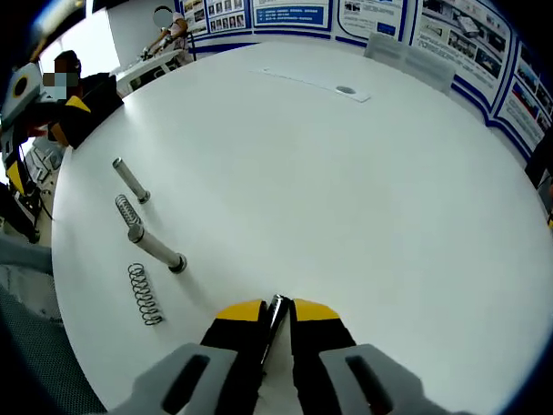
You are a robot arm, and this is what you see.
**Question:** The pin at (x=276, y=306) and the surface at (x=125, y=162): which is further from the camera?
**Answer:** the surface at (x=125, y=162)

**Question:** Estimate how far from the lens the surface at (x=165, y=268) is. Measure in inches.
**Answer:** 5.3 inches

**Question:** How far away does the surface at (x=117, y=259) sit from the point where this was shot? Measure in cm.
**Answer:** 13.6 centimetres

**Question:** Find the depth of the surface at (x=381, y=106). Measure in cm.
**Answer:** 27.9 centimetres

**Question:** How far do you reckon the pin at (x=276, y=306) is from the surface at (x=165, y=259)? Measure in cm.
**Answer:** 8.2 centimetres

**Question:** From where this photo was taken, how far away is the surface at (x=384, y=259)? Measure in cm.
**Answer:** 13.3 centimetres

